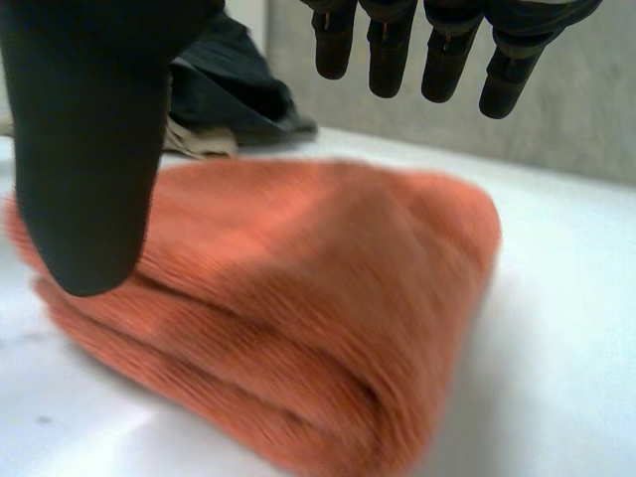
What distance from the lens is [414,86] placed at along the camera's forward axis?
2.304 feet

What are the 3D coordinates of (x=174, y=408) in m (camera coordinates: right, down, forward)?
(-0.055, 0.068, 0.152)

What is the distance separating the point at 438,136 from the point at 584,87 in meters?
0.224

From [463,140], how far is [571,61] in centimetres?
18.6

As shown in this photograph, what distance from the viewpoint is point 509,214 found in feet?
1.293

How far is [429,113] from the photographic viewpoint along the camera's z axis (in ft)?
2.301

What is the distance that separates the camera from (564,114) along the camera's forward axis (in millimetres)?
574

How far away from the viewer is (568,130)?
57.6 cm

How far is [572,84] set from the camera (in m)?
0.558

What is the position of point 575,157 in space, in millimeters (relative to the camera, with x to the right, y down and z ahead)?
(391, -116, 580)

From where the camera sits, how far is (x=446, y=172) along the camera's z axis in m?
0.575

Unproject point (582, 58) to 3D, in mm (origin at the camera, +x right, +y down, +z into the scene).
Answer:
(375, -248, 542)

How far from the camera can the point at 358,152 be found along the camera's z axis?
0.660 m

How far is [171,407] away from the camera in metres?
0.153
